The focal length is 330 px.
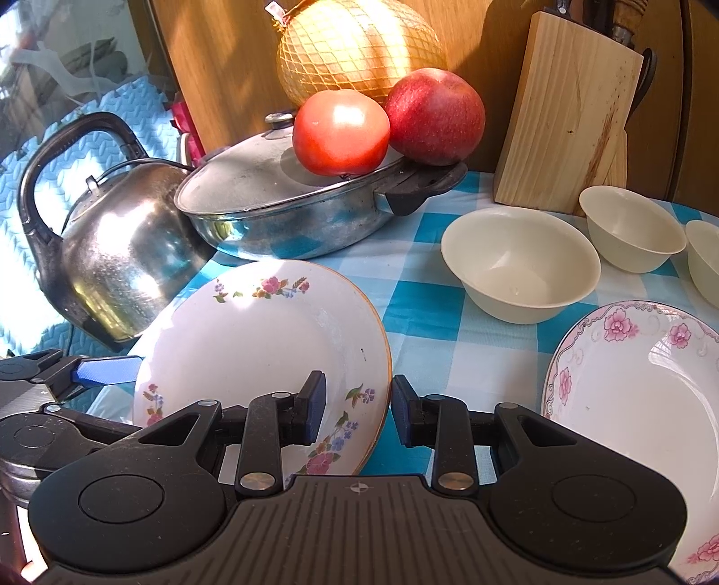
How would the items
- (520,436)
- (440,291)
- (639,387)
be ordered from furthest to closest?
1. (440,291)
2. (639,387)
3. (520,436)

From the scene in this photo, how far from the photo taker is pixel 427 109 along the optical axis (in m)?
0.205

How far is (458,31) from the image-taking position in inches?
10.46

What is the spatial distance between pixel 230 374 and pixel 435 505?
0.497 feet

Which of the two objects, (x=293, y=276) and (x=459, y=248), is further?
(x=459, y=248)

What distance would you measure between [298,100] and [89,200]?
0.867 feet

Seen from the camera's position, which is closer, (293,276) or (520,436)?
(520,436)

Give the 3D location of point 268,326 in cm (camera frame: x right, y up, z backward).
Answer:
(-5.1, -1.2, -18.7)

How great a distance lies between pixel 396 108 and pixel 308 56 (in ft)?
0.288

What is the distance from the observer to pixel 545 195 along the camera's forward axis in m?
0.300

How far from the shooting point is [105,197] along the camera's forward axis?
0.280 meters

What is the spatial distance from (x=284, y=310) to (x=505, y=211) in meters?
0.185

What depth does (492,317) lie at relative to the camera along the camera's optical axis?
22.3 centimetres

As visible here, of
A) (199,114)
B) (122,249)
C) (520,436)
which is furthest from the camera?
(199,114)

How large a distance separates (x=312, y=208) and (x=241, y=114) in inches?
13.88

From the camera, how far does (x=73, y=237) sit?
10.40 inches

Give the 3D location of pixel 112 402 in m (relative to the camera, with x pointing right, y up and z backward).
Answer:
(-0.208, -0.083, -0.220)

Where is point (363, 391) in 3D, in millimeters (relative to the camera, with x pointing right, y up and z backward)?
(2, -37, -140)

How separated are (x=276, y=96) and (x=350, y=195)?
1.001 feet

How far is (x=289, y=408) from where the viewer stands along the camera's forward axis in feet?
0.325

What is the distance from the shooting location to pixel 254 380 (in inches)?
6.73

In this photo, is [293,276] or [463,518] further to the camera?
[293,276]

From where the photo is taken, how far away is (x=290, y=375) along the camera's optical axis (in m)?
0.167
